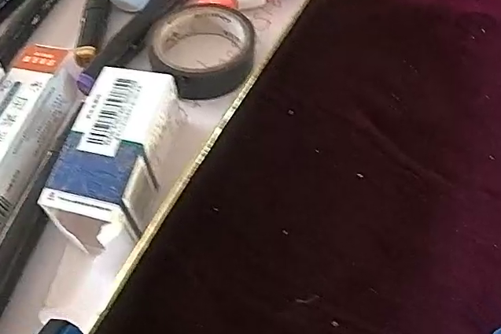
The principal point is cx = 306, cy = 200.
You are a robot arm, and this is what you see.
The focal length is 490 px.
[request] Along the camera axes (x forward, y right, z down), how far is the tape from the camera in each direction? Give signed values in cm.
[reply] (26.1, -4.6, -7.5)
